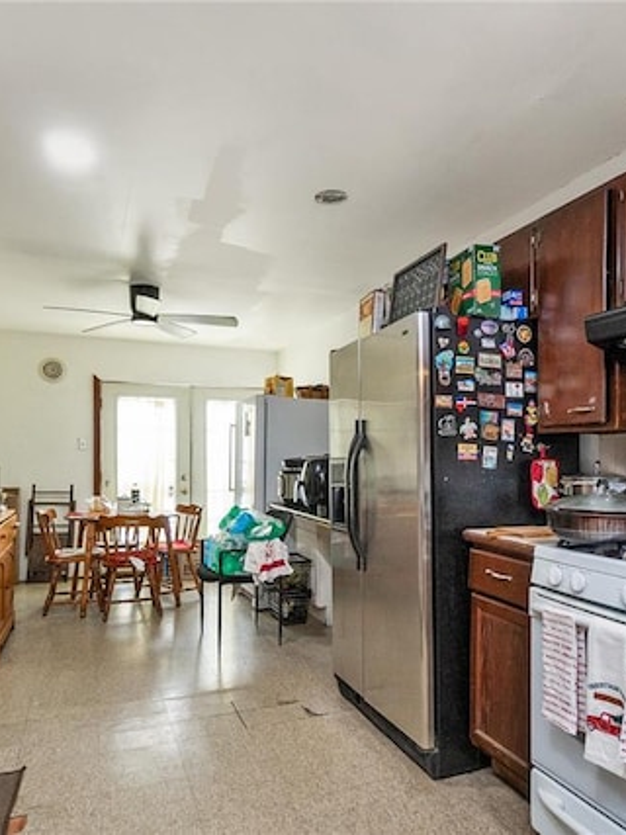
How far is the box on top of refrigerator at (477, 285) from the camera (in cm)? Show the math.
Opposite edges: (474, 244), (474, 316)
Real span ~ 30.1 cm
Span in the image = 316 - 244 = 72 px
Focal length ~ 640 px
Depth = focal length * real span / span in the image = 640 * 30.1 / 72 = 267.6 cm
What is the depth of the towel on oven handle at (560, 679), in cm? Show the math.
Opposite edges: (563, 612), (563, 731)
Real span ~ 34.8 cm
Span in the image = 731 - 612 = 119 px
Depth = focal length * real span / span in the image = 640 * 34.8 / 119 = 187.2 cm
